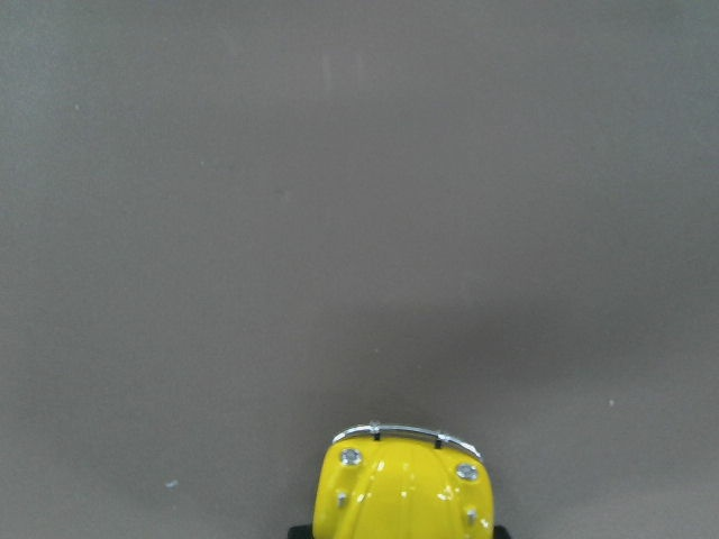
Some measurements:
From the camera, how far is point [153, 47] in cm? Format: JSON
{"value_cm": 18.6}
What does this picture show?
The front of a shiny yellow toy car with a silver bumper pokes into view at the bottom edge, on a plain grey surface.
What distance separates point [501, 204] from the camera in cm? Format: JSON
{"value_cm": 18.3}
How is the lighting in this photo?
Dim, with soft shadows
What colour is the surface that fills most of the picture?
Brownish grey
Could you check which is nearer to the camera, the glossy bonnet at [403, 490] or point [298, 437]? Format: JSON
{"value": "glossy bonnet at [403, 490]"}
